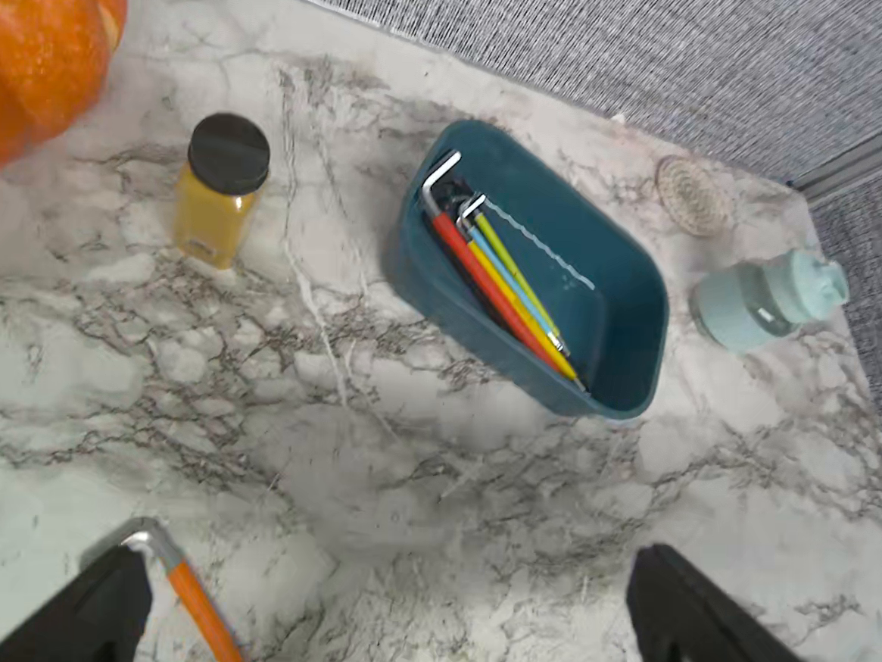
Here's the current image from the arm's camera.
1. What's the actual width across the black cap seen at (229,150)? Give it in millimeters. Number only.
41
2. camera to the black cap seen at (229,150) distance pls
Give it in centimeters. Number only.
27.3
